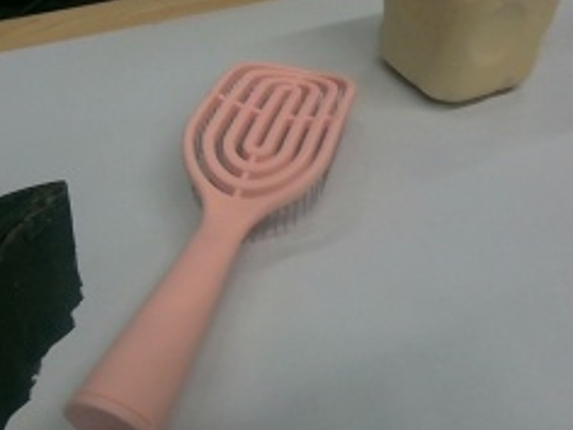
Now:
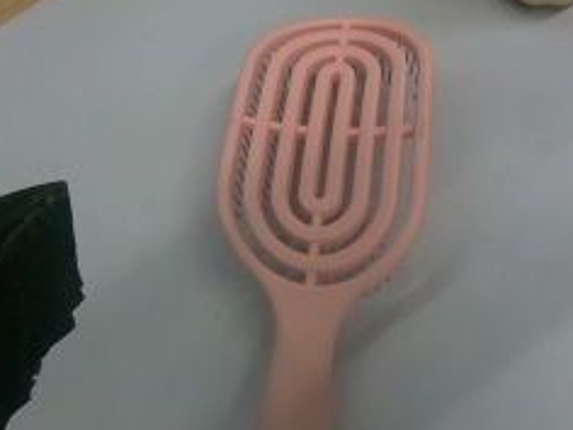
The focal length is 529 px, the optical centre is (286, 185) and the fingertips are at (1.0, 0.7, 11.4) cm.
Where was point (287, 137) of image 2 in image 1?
[245, 112]
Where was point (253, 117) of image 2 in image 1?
[225, 96]
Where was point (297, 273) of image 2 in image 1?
[229, 188]
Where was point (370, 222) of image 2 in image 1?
[287, 165]
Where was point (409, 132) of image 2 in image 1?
[328, 121]
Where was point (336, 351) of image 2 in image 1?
[241, 247]
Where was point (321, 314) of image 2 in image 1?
[238, 214]
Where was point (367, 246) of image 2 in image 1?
[283, 176]
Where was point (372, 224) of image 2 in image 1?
[288, 166]
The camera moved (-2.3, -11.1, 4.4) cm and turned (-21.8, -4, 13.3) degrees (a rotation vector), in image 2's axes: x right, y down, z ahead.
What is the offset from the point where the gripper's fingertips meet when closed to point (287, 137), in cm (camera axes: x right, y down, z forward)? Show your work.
In image 1: (245, 112)
Lens distortion: small
With the camera's turn undone = (245, 112) rotated by (21.8, 4, -13.3) degrees = (236, -104)
Shift in y = -104 - 137 = -241 px
Pixels from centre = -104 - 185 = -289 px
Depth = (focal length × move down - pixels from centre × move ahead) / shift = (529 × (-11.1) - (-289) × 4.4) / (-241) = (-5871.9 - (-1271.6)) / (-241) = -4600.3 / (-241) = 19.1 cm
Right of the camera = (x - centre x) × depth / focal length = (287 - 286) × 19.1 / 529 = 0.0 cm
Down from the camera = (y - centre y) × depth / focal length = (137 - 185) × 19.1 / 529 = -1.7 cm
Offset = (right, down, depth) - fingertips = (0.0, -1.7, 19.1) - (1.0, 0.7, 11.4) = (-1.0, -2.4, 7.7) cm
Would the fingertips close on that exact spot? no
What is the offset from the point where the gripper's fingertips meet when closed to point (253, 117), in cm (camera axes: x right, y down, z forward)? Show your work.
In image 1: (225, 96)
Lens distortion: small
With the camera's turn undone = (225, 96) rotated by (21.8, 4, -13.3) degrees = (209, -118)
Shift in y = -118 - 117 = -235 px
Pixels from centre = -118 - 185 = -303 px
Depth = (focal length × move down - pixels from centre × move ahead) / shift = (529 × (-11.1) - (-303) × 4.4) / (-235) = (-5871.9 - (-1333.2)) / (-235) = -4538.7 / (-235) = 19.3 cm
Right of the camera = (x - centre x) × depth / focal length = (253 - 286) × 19.3 / 529 = -1.2 cm
Down from the camera = (y - centre y) × depth / focal length = (117 - 185) × 19.3 / 529 = -2.5 cm
Offset = (right, down, depth) - fingertips = (-1.2, -2.5, 19.3) - (1.0, 0.7, 11.4) = (-2.2, -3.2, 7.9) cm
Would the fingertips close on that exact spot? no
